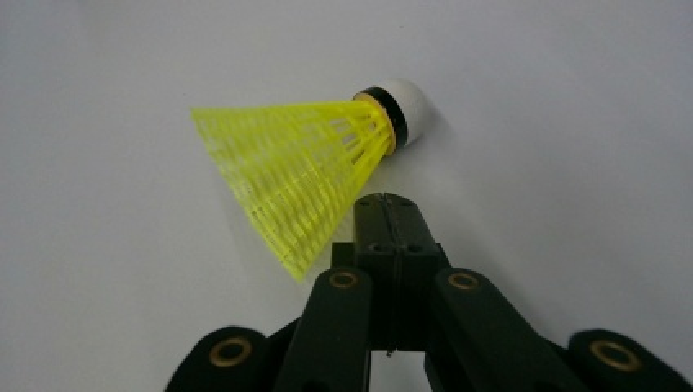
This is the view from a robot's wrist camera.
Operator: Please report the distance between the lens and the spot at pixel <595, 142>. Round it.
Robot: 13 centimetres
Operator: Guess how far the spot at pixel <558, 102> is from the lens. Round it.
Robot: 14 centimetres
Operator: Next, the distance between the spot at pixel <401, 371> and the spot at pixel <558, 102>. Round it.
Robot: 12 centimetres
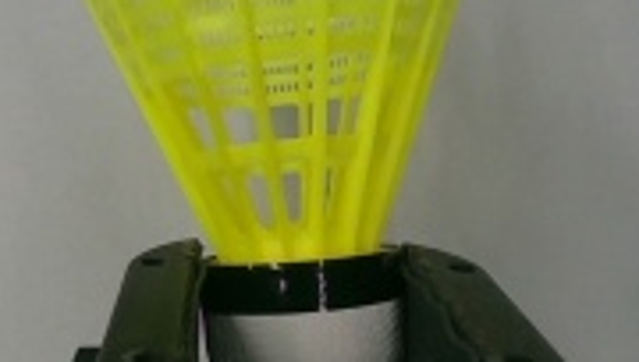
Operator: Please report the distance between the lens and the spot at pixel <370, 239>. Round it.
Robot: 10 centimetres
Operator: Guess how far the spot at pixel <619, 65> is from the lens. Round it.
Robot: 16 centimetres
Operator: Next, the distance between the spot at pixel <392, 285> and the spot at pixel <583, 278>. Round it.
Robot: 7 centimetres
